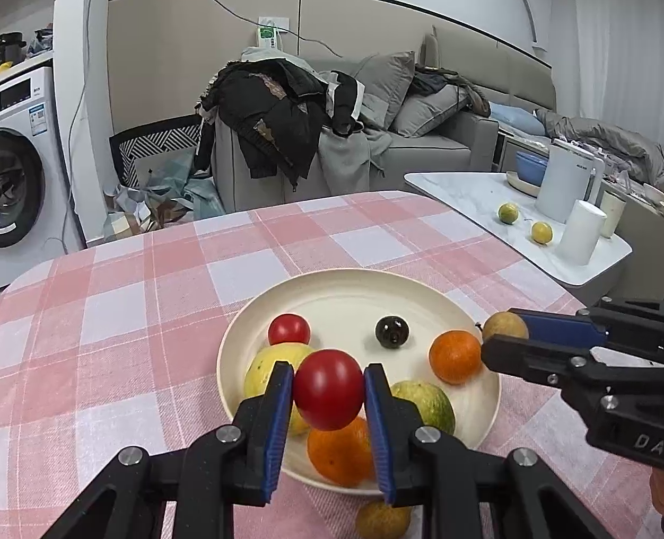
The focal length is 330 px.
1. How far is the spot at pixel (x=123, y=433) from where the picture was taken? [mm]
195
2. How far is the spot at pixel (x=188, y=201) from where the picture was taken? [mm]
1504
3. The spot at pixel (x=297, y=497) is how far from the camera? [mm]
176
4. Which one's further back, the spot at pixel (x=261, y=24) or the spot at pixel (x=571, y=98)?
spot at pixel (x=571, y=98)
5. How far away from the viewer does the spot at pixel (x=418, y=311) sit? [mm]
322
